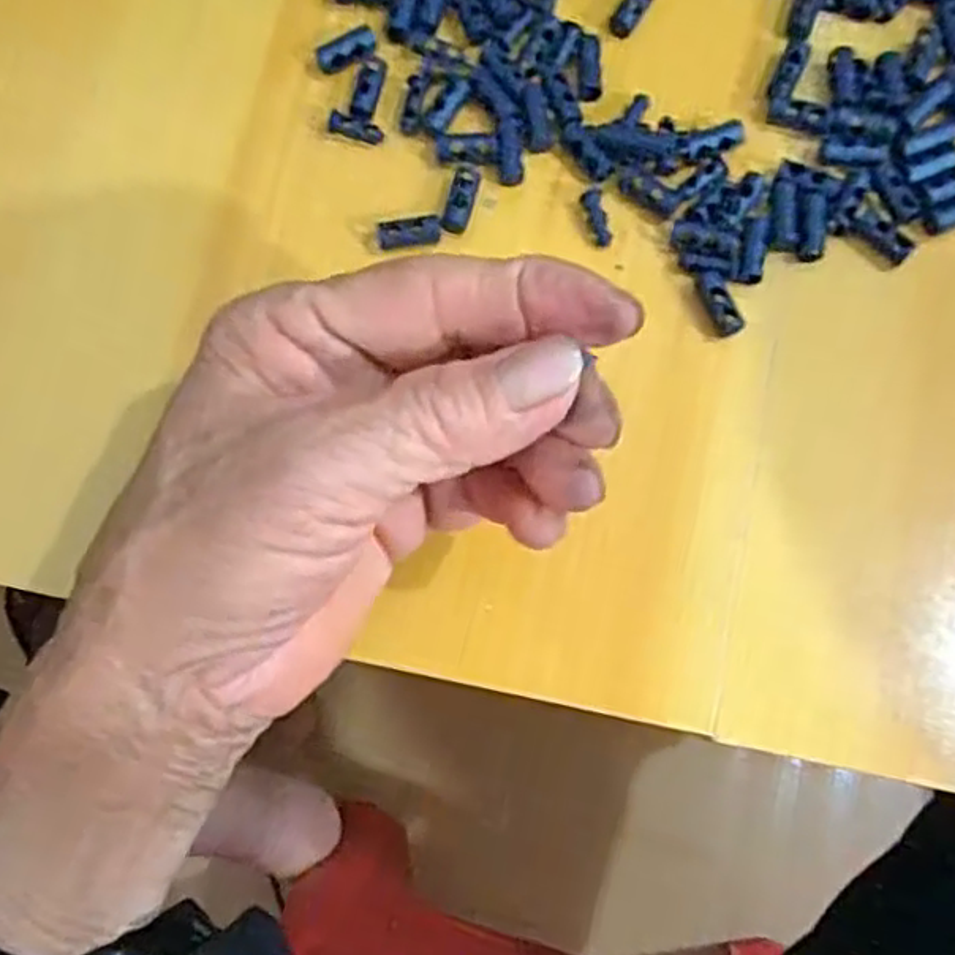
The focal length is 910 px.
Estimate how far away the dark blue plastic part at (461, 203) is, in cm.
26.5
